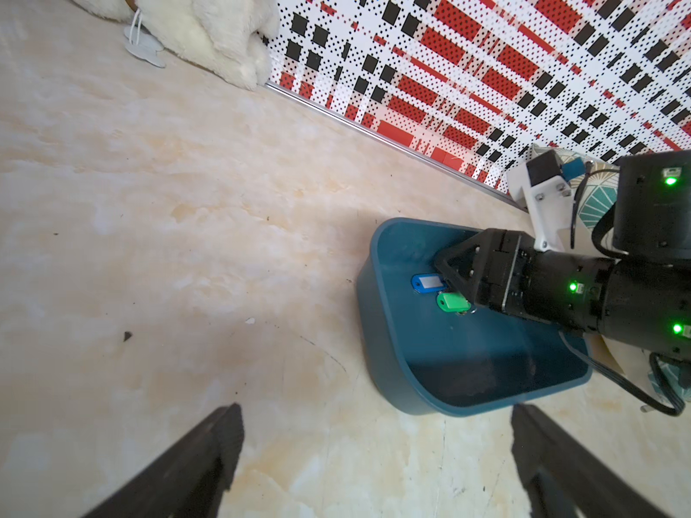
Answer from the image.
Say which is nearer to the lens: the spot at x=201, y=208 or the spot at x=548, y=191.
the spot at x=548, y=191
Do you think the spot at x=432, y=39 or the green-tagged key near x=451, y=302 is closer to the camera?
the green-tagged key near x=451, y=302
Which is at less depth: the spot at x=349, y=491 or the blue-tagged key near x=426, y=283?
the spot at x=349, y=491
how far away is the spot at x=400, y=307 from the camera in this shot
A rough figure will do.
30 centimeters
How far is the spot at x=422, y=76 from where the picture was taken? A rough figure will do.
45 centimeters
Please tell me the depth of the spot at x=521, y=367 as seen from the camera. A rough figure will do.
32 centimeters
